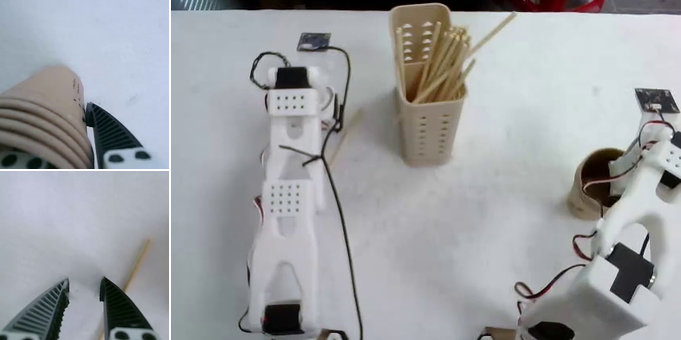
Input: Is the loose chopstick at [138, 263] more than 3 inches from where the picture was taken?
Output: Yes
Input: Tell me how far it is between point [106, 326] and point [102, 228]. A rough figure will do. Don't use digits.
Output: Three inches
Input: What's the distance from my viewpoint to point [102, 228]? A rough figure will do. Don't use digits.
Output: Five inches
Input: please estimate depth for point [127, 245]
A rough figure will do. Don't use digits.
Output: Five inches
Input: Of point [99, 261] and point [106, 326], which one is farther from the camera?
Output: Point [99, 261]
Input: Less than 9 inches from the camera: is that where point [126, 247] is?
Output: Yes
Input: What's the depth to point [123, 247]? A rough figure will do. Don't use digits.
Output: Five inches
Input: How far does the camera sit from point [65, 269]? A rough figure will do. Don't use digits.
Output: Six inches
